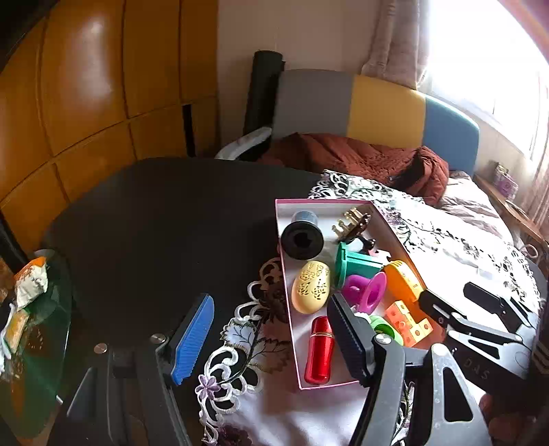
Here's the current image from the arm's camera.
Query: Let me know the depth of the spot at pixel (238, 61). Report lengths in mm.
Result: 1000 mm or so.
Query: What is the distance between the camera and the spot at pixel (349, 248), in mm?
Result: 312 mm from the camera.
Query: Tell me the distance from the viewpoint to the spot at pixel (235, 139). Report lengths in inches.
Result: 53.8 in or so.
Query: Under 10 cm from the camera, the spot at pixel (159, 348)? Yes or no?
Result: yes
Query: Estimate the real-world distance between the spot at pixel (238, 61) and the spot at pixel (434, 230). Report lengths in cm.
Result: Looks like 142.2 cm.
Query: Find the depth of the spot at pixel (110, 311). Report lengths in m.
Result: Looks like 0.216 m.
